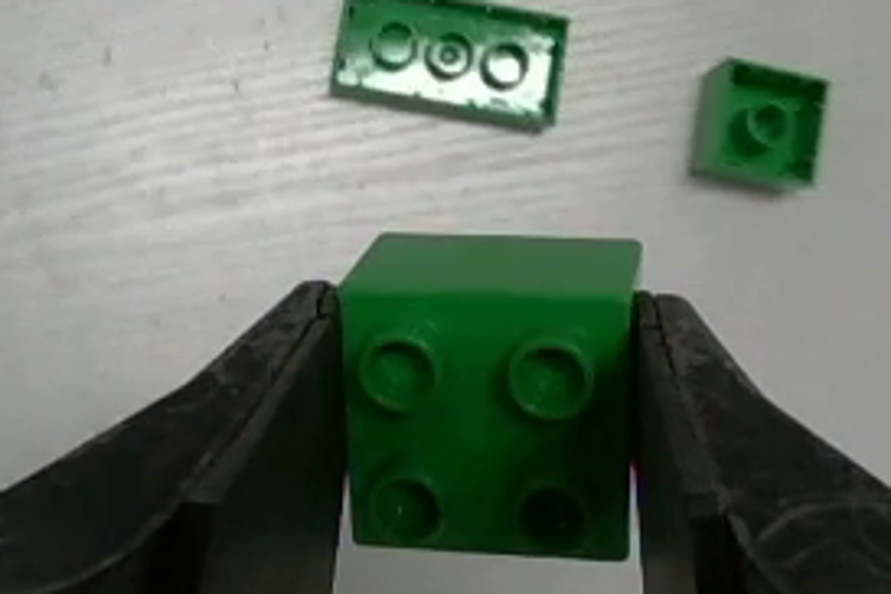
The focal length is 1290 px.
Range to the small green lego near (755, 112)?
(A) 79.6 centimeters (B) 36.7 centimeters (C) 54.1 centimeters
B
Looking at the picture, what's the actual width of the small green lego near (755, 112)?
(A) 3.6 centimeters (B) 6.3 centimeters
A
